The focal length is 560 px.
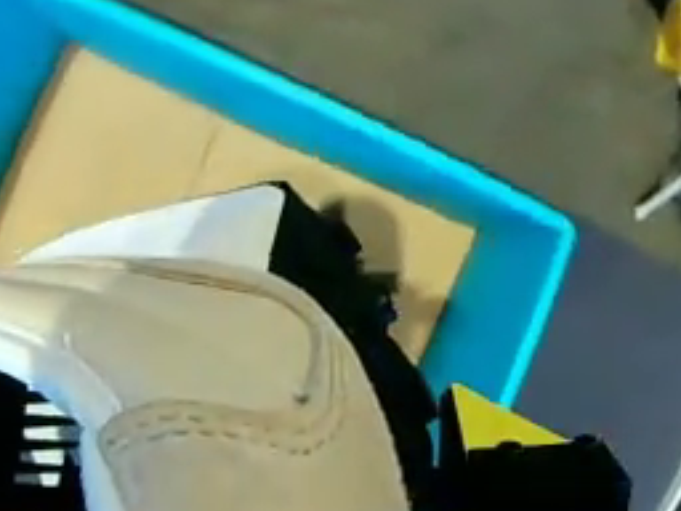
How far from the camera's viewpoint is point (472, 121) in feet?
4.026

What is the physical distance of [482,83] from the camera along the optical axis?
122.9 centimetres

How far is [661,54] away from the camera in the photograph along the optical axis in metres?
1.298

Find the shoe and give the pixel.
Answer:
(203, 461)

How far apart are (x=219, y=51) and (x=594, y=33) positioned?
1.330 m

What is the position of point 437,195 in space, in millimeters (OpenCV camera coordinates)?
(63, -39, 362)

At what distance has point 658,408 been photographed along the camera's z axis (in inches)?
18.63

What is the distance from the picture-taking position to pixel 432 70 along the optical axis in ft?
3.963

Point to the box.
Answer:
(496, 288)

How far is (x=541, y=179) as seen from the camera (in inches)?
49.66

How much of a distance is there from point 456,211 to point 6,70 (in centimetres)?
32.7

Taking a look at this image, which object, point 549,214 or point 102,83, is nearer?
point 549,214

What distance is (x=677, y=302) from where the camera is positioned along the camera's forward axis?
0.471 meters

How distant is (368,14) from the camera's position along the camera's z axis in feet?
3.876

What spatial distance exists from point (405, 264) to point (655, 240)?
3.946ft

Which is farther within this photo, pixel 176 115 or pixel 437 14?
pixel 437 14

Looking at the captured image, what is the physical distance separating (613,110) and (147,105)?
1.265 metres

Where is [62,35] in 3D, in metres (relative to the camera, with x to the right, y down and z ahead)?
(-0.214, -0.156, 0.362)

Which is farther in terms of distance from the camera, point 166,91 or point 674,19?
point 674,19
